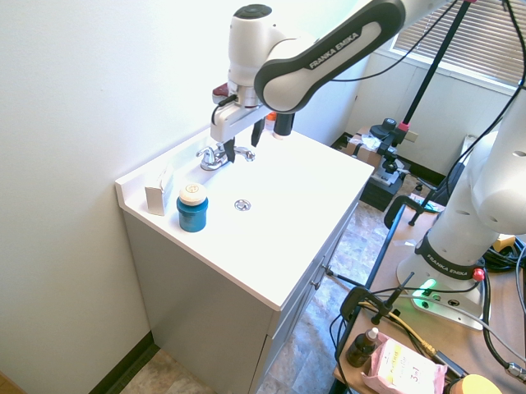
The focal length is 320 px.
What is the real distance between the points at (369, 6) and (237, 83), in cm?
28.1
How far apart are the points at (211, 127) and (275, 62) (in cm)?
22.1
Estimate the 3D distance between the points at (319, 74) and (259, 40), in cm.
14.1
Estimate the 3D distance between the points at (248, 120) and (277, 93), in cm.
20.7
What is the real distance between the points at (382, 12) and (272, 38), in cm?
20.5
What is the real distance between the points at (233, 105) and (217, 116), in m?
0.044
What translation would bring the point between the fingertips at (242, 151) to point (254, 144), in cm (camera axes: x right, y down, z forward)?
3.0, -2.2, 1.5
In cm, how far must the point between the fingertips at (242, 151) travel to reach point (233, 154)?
5.5
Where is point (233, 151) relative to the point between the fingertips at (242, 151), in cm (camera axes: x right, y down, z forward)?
-1.8, 0.8, -5.8
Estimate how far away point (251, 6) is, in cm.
59.2
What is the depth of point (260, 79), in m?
0.554
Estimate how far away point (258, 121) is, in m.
0.805
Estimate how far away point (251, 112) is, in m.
0.741
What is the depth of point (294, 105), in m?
0.564
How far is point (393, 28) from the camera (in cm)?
46.9
